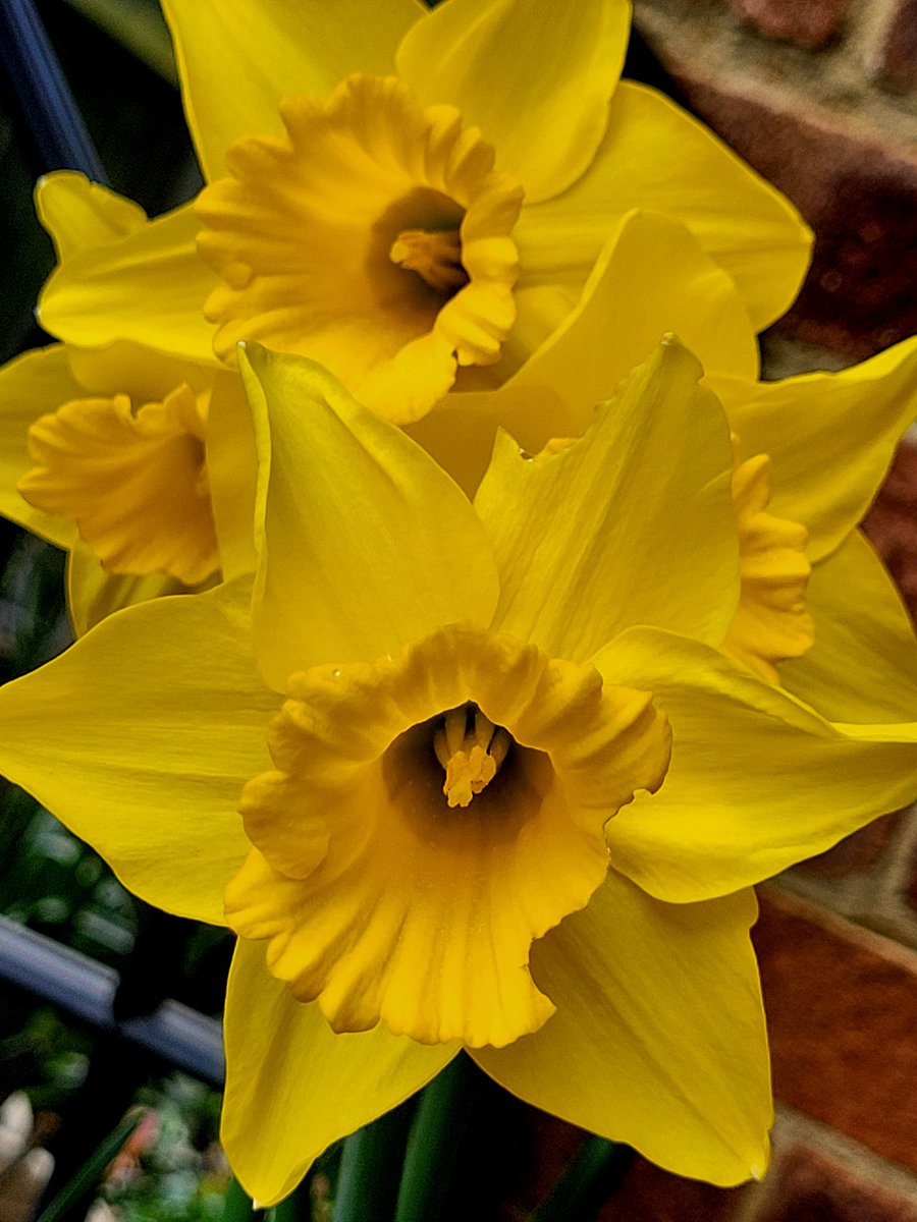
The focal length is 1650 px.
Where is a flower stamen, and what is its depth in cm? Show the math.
Position in the image: (469, 753)
Edges: (463, 806), (475, 709)
Size in the image = sqrt((475 - 463)^2 + (806 - 709)^2) = 98 px
Real size ≈ 1.1 cm
Distance = focal length * real size / size in the image = 1650 * 1.1 / 98 = 18.5 cm
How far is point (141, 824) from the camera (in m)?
0.17
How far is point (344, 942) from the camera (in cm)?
16.8
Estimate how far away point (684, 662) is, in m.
0.16
